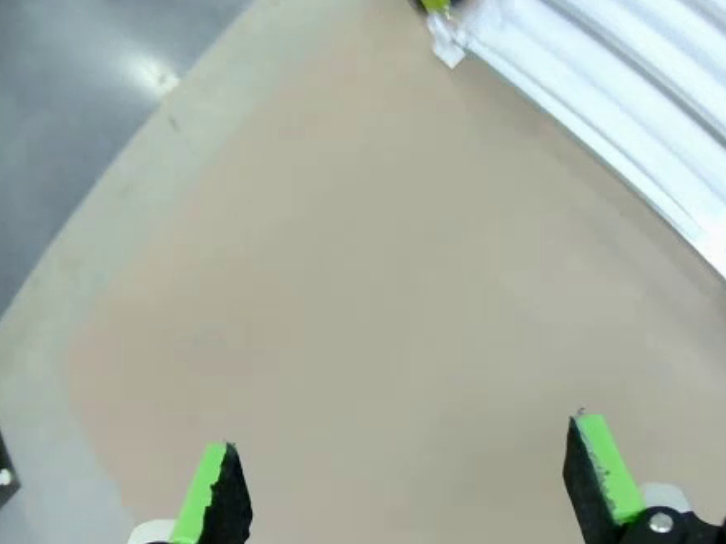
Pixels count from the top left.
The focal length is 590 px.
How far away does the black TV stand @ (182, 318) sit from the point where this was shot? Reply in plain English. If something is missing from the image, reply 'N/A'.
N/A
Is it the case that the spot at pixel (494, 495) lies farther from the camera than the spot at pixel (322, 153)? Answer yes or no.
No.
At which pixel can you see a white three-lane rack, and how far away, in cm? If something is missing from the image, reply 'N/A'.
(653, 72), 36.9cm
